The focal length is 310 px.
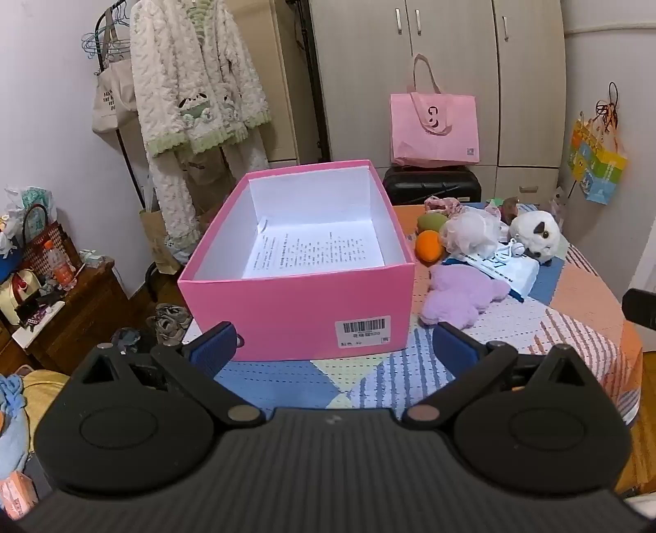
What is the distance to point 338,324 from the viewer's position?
263mm

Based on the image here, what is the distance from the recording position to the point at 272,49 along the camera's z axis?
105.0 cm

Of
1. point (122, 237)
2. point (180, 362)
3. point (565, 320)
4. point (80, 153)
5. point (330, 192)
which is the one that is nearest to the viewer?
point (180, 362)

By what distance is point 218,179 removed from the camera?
1398 mm

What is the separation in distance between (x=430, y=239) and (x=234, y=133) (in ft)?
2.98

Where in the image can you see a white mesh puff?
(471, 231)

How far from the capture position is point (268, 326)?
26.7cm

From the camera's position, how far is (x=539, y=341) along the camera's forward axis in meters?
0.27

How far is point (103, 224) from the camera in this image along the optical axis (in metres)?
1.13

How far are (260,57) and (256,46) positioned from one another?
0.175 ft

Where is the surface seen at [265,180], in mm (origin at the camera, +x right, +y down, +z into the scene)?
(-108, -119, 488)

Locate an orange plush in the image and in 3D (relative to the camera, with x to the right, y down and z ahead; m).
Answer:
(429, 244), at (0.132, -0.011, 0.399)

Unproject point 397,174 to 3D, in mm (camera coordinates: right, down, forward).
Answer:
(242, -287, 1074)

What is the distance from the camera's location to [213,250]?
1.129 feet

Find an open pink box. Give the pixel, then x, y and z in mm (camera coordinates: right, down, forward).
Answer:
[303,303], at (-23, 42, 250)

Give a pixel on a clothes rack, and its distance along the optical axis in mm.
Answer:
[124,153], 1183 mm

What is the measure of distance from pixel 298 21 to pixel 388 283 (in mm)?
1404

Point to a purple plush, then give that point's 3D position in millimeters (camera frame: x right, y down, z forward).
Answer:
(463, 295), at (147, 48, 315)

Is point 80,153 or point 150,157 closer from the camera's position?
point 150,157

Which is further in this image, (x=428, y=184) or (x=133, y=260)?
(x=133, y=260)

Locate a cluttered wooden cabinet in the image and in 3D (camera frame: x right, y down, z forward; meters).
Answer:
(74, 311), at (-0.806, 0.184, 0.693)

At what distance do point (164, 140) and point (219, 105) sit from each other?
0.928ft

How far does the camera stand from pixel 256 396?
0.867ft
